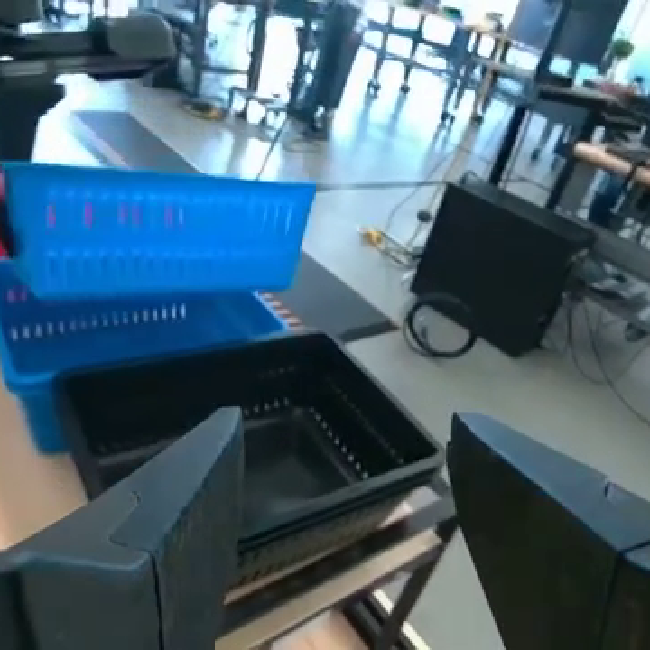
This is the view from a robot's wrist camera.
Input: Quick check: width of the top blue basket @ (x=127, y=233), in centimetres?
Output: Roughly 5.7 centimetres
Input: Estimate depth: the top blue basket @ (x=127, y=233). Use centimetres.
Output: Roughly 26.6 centimetres
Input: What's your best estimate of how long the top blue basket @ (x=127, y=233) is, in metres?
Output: Roughly 0.139 metres
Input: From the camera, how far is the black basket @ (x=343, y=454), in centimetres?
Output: Roughly 33.0 centimetres
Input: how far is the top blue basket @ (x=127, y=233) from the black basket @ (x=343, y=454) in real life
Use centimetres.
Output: Roughly 16.7 centimetres
